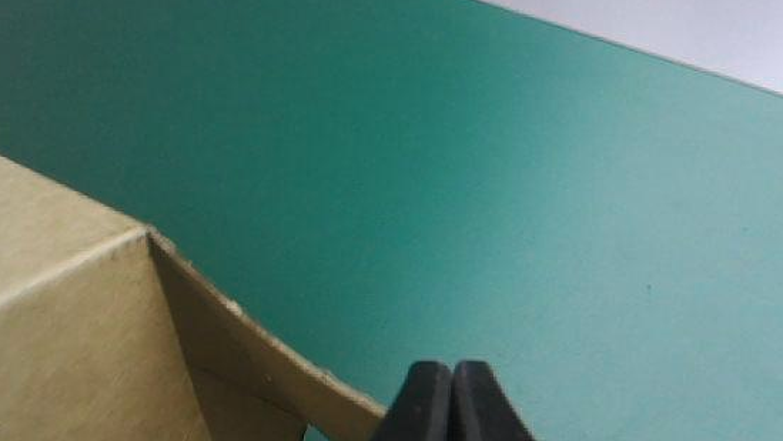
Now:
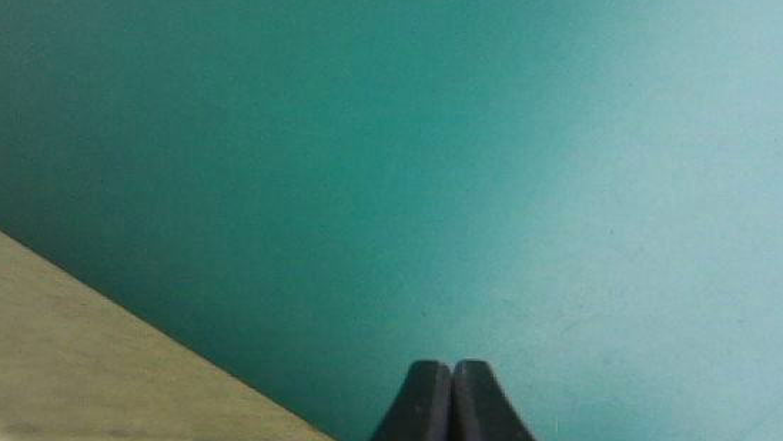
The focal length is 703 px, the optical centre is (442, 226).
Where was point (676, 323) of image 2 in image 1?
[565, 366]
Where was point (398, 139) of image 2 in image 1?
[364, 243]
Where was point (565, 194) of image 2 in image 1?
[486, 281]
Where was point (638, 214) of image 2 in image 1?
[536, 294]
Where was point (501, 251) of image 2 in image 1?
[440, 320]
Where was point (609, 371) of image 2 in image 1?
[520, 401]
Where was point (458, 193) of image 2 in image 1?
[409, 280]
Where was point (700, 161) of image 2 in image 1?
[576, 260]
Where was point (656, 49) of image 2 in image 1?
[544, 189]
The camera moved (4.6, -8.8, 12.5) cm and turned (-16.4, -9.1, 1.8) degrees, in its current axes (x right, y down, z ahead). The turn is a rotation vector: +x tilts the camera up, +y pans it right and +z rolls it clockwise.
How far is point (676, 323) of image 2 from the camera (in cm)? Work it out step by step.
Match in image 1: (565, 366)
Lens distortion: small
With the camera's turn undone = (565, 366) rotated by (16.4, 9.1, -1.8) degrees = (684, 158)
Disparity in y = 158 - 323 = -165 px
Pixels from centre = 158 - 226 = -68 px
Depth = (focal length × move down - pixels from centre × move ahead) / disparity = (703 × (-8.8) - (-68) × 12.5) / (-165) = (-6186.4 - (-850)) / (-165) = -5336.4 / (-165) = 32.3 cm
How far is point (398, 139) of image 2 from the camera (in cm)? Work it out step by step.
Match in image 1: (364, 243)
Lens distortion: small
With the camera's turn undone = (364, 243) rotated by (16.4, 9.1, -1.8) degrees = (473, 38)
Disparity in y = 38 - 139 = -101 px
Pixels from centre = 38 - 226 = -188 px
Depth = (focal length × move down - pixels from centre × move ahead) / disparity = (703 × (-8.8) - (-188) × 12.5) / (-101) = (-6186.4 - (-2350)) / (-101) = -3836.4 / (-101) = 38.0 cm
